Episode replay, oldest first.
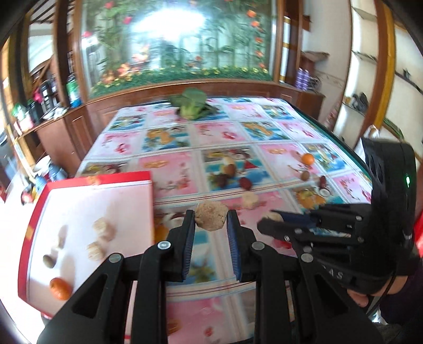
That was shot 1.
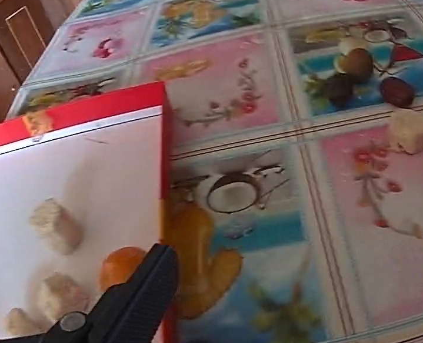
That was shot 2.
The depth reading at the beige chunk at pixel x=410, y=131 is 18.9 centimetres.
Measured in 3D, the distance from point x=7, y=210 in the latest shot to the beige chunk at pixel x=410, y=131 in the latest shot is 29.3 centimetres.
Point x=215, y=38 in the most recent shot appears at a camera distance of 34.1 centimetres.
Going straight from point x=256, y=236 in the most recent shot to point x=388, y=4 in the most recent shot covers 28.3 centimetres.
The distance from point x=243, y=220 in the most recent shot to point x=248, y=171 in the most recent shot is 3.6 centimetres.
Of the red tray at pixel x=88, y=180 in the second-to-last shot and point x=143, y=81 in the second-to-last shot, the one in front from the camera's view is the red tray at pixel x=88, y=180 in the second-to-last shot.
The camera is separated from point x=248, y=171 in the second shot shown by 22.6 centimetres.
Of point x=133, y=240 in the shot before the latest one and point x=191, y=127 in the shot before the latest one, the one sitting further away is point x=191, y=127 in the shot before the latest one.
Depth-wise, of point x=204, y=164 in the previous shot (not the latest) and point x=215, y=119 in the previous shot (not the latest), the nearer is point x=204, y=164 in the previous shot (not the latest).
